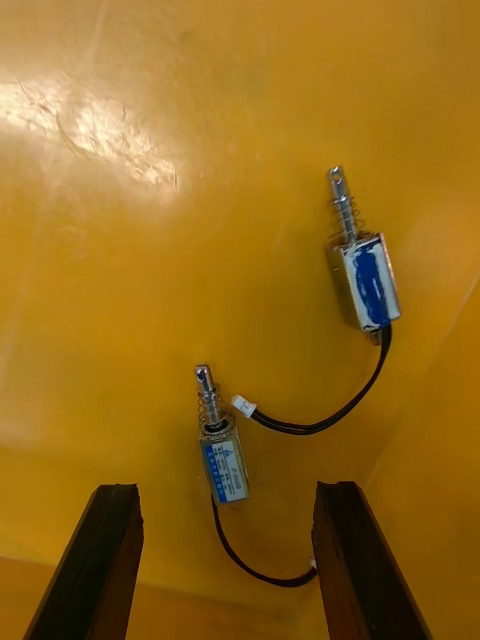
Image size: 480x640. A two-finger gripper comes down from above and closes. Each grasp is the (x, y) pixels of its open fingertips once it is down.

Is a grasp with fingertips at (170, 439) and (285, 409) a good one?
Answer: Yes

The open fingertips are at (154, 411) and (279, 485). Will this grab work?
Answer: Yes

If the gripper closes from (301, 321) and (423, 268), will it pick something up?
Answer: Yes

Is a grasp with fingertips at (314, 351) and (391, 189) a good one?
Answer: Yes

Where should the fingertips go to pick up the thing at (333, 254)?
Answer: [[303, 312], [413, 313]]

